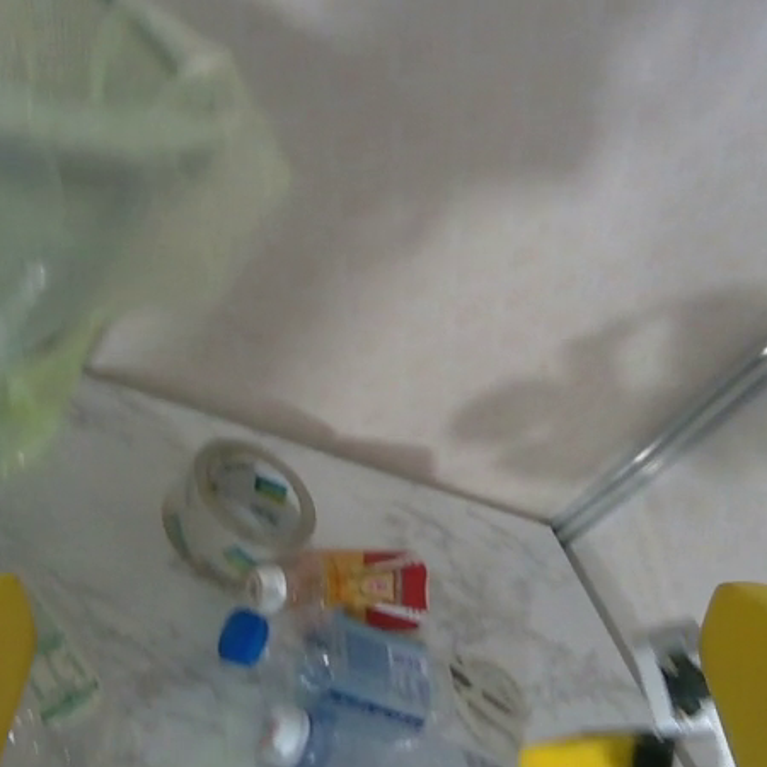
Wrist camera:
the tape roll located at x=219, y=512 side relative to gripper (left/right) = left
wrist cam up-down from the tool axis to the white cap located at x=287, y=725 = 263 mm down
end effector lateral offset to the white cap located at x=287, y=725 = 44 mm to the left
the tape roll located at x=219, y=512 forward offset from the fingertips along the tool axis = 283 mm
